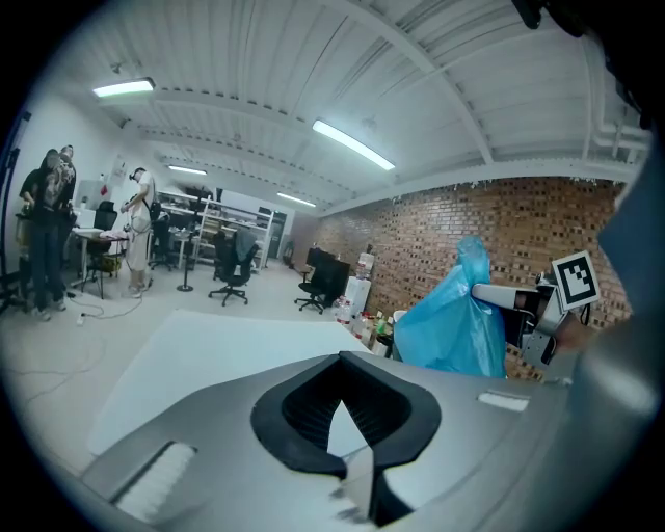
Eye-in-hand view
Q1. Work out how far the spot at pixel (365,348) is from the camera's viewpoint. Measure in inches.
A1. 24.6 in

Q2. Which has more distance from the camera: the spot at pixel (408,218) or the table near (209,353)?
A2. the spot at pixel (408,218)

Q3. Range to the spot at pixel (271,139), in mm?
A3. 2171 mm

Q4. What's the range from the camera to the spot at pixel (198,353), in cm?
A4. 32.4 cm

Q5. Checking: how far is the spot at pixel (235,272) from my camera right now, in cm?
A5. 212.1 cm

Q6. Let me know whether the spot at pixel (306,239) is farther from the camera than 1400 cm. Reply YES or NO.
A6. NO

